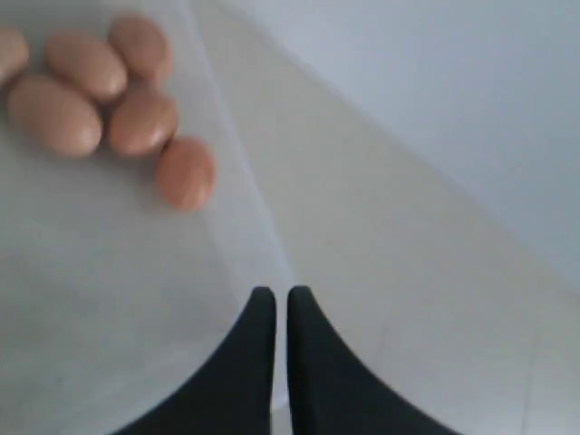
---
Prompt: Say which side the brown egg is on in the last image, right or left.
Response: left

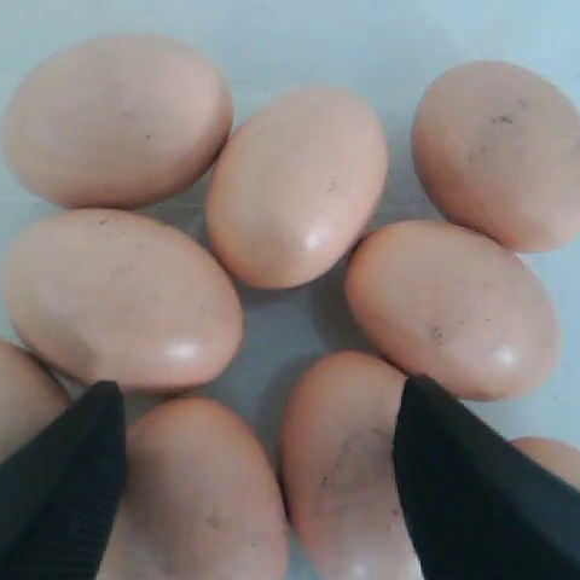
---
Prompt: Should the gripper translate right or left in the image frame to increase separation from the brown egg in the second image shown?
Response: left

